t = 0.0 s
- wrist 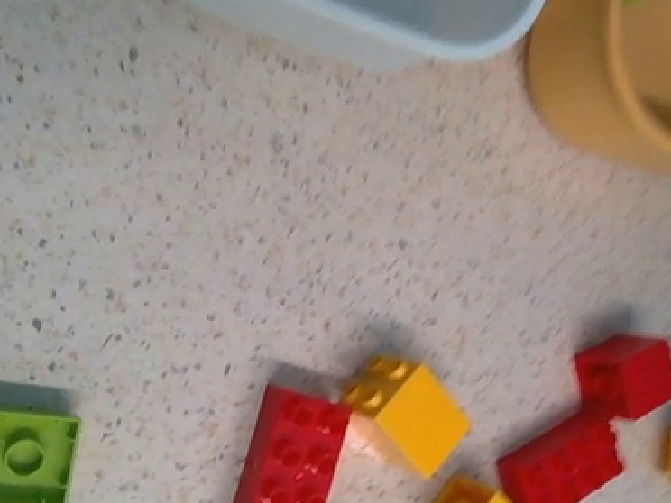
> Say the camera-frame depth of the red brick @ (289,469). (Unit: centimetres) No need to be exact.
27 cm.
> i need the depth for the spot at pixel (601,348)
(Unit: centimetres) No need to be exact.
36 cm.
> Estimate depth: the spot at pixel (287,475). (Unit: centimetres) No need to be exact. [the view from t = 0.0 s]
27 cm.
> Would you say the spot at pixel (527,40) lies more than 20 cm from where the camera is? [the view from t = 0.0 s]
Yes.
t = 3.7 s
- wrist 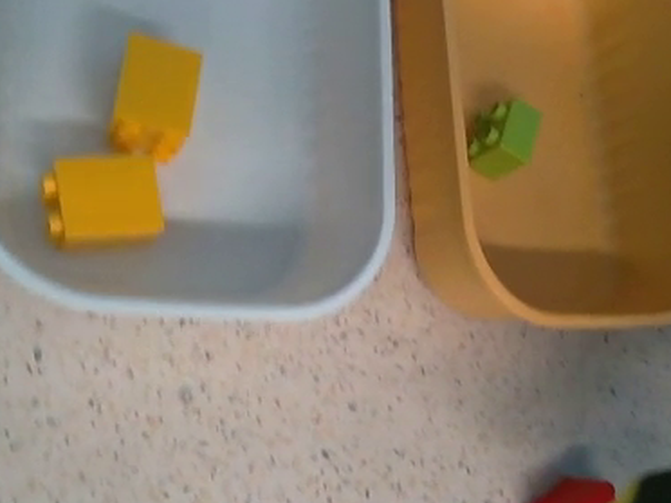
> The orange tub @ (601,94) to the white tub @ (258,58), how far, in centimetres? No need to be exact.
22 cm.
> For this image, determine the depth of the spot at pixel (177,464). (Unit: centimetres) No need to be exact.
30 cm.
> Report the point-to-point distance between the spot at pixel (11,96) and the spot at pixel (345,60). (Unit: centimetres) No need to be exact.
15 cm.
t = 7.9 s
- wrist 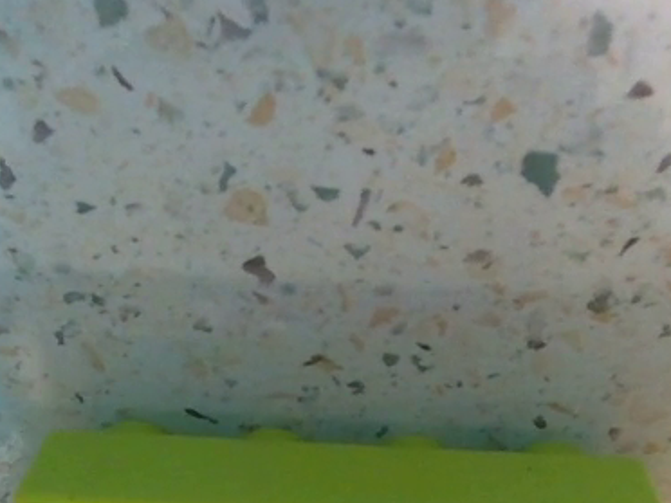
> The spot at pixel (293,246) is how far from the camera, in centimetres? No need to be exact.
7 cm.
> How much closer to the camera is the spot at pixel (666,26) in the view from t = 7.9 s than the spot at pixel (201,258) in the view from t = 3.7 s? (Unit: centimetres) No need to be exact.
26 cm.
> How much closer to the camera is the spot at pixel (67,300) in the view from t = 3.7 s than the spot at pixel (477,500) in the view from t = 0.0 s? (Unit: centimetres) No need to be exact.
7 cm.
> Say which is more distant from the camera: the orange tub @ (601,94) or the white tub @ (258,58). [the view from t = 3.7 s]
The orange tub.
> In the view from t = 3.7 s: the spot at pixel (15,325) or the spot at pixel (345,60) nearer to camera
The spot at pixel (15,325).
